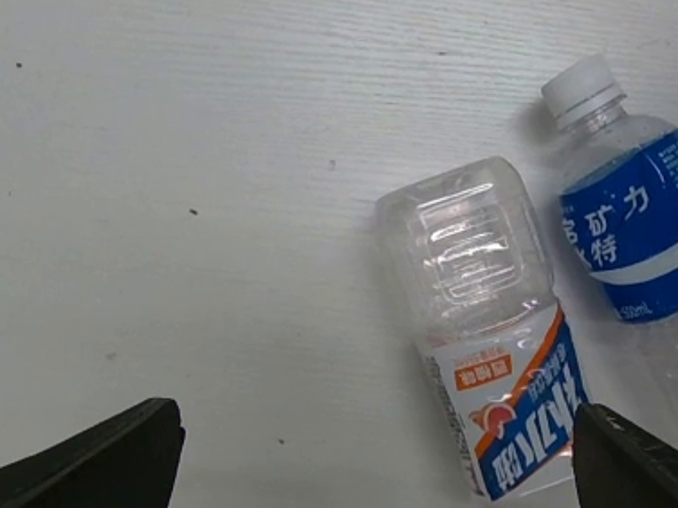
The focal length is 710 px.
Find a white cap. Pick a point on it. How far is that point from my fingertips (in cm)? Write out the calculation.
Where the fingertips would meet: pixel (372, 419), depth: about 14.9 cm
White cap: pixel (581, 89), depth: about 30.2 cm
Forward = object depth - fingertip depth = 30.2 - 14.9 = 15.3 cm
Right of the fingertips: about 8.4 cm
Down from the fingertips: about -12.4 cm
Straight-line distance = sqrt(forward^2 + right^2 + down^2) = sqrt(15.3^2 + 8.4^2 + (-12.4)^2) = 21.4 cm
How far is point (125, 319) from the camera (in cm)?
34.7
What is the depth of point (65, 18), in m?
0.33
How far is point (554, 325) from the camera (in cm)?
29.7
